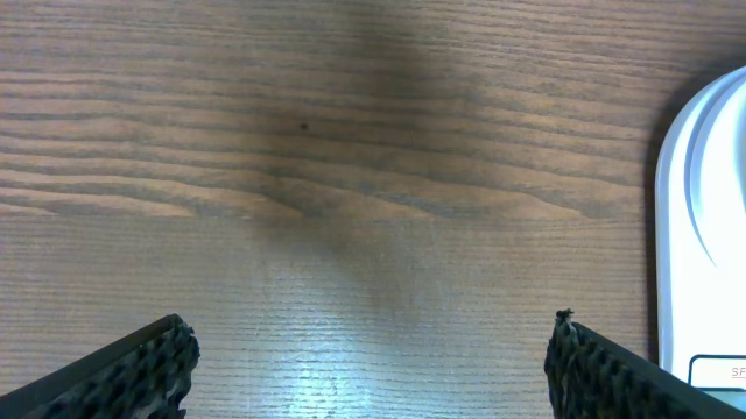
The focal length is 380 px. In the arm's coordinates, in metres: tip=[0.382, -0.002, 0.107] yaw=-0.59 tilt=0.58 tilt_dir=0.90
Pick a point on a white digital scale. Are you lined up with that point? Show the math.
White digital scale: at (701, 176)
Spot straight below the gripper: (362, 295)
Gap right in the image ≈ 0.172 m
Gap up in the image ≈ 0.065 m
Image right, in the arm's axes = (cos(yaw), sin(yaw)) = (cos(-0.59), sin(-0.59)) = (0.831, -0.556)
Image up, in the arm's axes = (-sin(yaw), cos(yaw)) = (0.556, 0.831)
Move = gap right * image right + gap up * image up = 0.172 * (0.831, -0.556) + 0.065 * (0.556, 0.831) = (0.179, -0.042) m
Goal = tip + move = (0.382, -0.002) + (0.179, -0.042) = (0.561, -0.044) m
Length of the move = sqrt(0.179^2 + (-0.042)^2) = 0.184 m
Lined up (within 0.02 m)? 0.184 >= 0.02, so no
